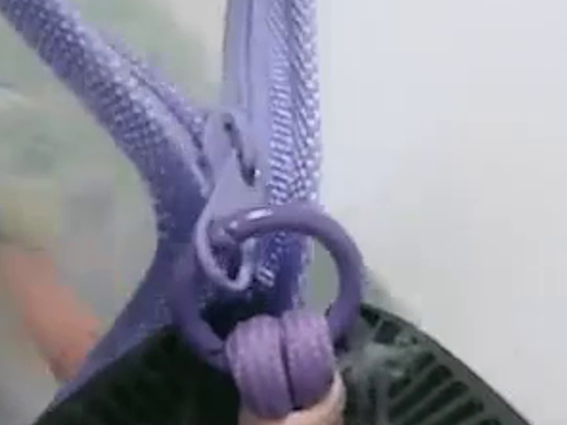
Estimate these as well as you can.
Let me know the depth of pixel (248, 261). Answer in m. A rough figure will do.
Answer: 0.12m.
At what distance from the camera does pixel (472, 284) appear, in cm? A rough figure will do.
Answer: I'd say 48cm.
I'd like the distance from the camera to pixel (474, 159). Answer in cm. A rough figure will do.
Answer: I'd say 48cm.
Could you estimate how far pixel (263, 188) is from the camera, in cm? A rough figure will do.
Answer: Close to 13cm.
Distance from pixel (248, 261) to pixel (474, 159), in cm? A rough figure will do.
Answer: Somewhere around 38cm.
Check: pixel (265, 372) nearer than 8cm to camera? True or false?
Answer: false
